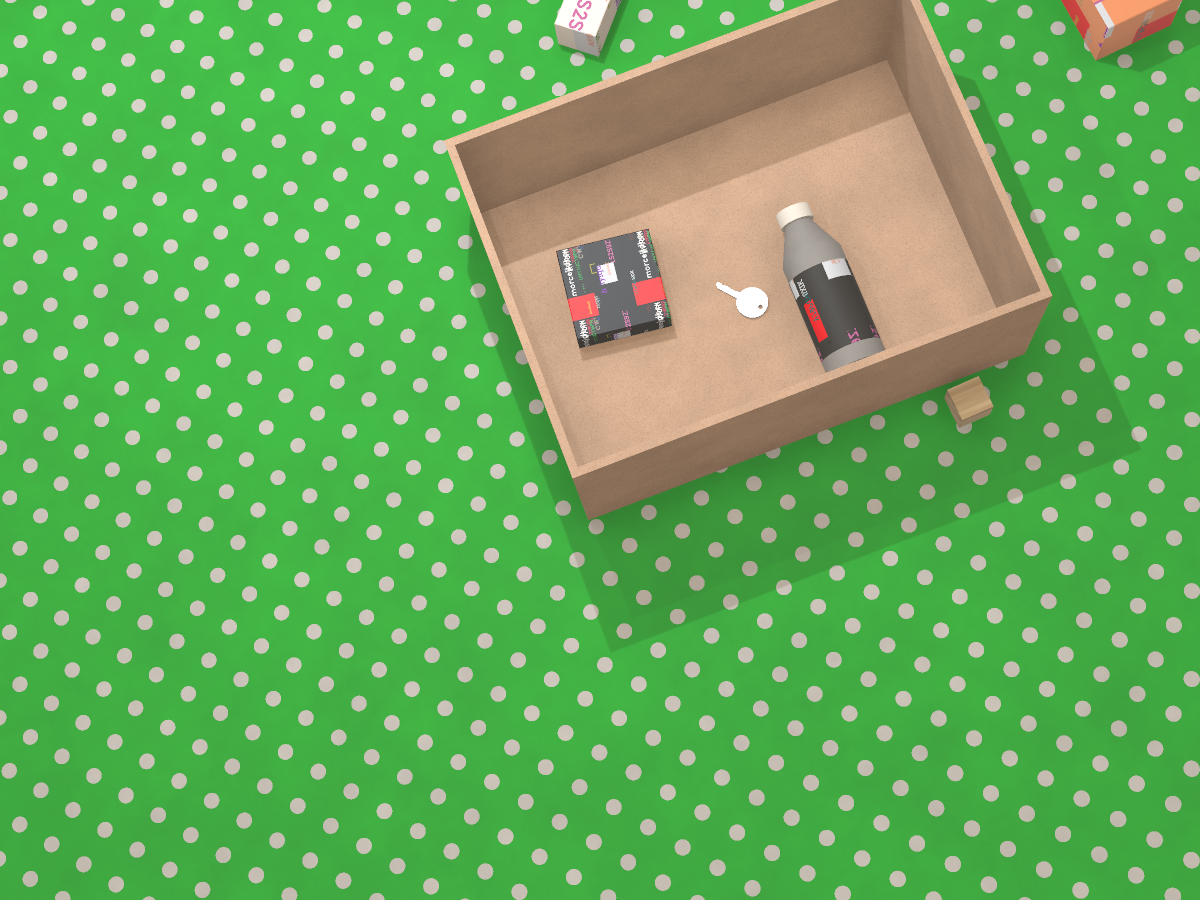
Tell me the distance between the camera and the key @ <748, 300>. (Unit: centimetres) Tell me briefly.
Roughly 184 cm.

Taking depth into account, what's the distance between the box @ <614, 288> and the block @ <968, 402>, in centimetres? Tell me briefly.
Close to 32 cm.

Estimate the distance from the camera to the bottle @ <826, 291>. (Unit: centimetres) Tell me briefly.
The camera is 178 cm from the bottle @ <826, 291>.

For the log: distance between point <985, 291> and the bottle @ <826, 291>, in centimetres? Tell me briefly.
They're about 15 cm apart.

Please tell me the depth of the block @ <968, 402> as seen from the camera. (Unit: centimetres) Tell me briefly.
I'd say 178 cm.

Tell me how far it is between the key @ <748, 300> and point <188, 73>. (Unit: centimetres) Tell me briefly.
55 cm

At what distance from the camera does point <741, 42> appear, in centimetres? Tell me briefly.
Somewhere near 173 cm.

